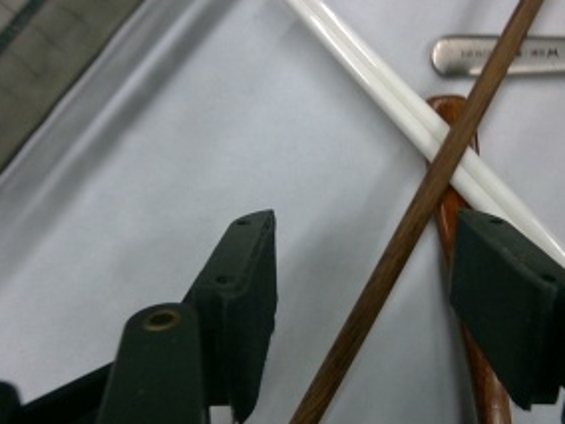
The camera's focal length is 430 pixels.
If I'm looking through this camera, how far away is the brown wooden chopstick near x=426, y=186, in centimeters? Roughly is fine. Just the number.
13
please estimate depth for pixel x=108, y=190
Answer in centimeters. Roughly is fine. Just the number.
14
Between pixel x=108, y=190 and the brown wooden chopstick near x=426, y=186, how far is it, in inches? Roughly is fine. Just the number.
4
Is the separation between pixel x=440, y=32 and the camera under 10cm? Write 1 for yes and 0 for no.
0
